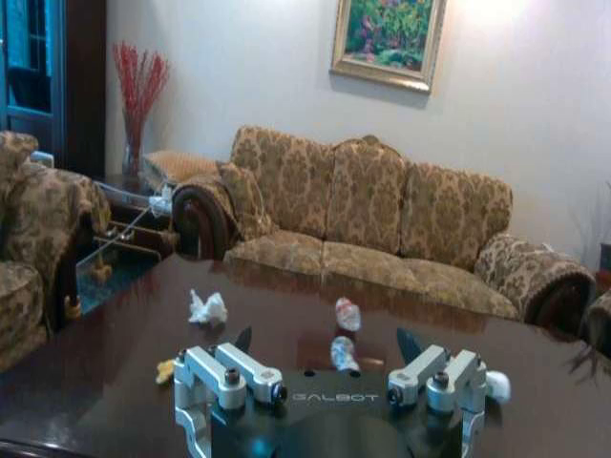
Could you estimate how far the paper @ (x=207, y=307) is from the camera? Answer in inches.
Roughly 31.5 in
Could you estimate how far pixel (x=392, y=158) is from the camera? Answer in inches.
Roughly 85.7 in
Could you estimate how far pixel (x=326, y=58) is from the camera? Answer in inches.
Roughly 91.8 in
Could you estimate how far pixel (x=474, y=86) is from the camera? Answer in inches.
Roughly 91.0 in
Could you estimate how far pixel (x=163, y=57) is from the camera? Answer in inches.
Roughly 93.8 in
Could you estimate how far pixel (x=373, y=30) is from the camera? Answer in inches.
Roughly 89.8 in
